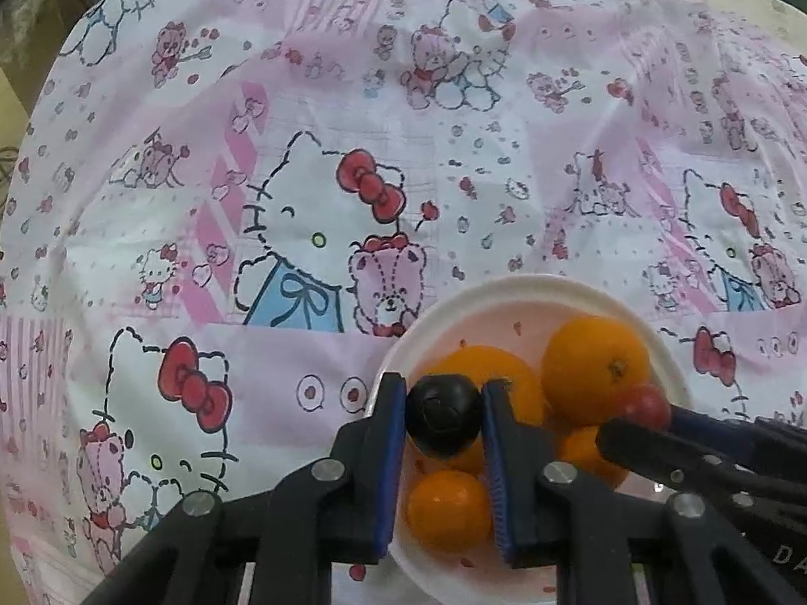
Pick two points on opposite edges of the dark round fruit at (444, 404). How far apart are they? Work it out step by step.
True size ≈ 2.4 cm
Edges: (444, 373), (444, 460)
Size in pixels = 460 - 373 = 87 px
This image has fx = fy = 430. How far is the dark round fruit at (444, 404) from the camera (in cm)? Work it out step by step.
Distance = focal length * true size / size in pixels = 430 * 2.4 / 87 = 11.9 cm
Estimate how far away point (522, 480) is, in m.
0.077
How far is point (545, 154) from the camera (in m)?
0.294
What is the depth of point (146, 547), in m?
0.052
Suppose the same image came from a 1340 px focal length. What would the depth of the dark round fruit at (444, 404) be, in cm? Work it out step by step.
Distance = focal length * true size / size in pixels = 1340 * 2.4 / 87 = 37.0 cm
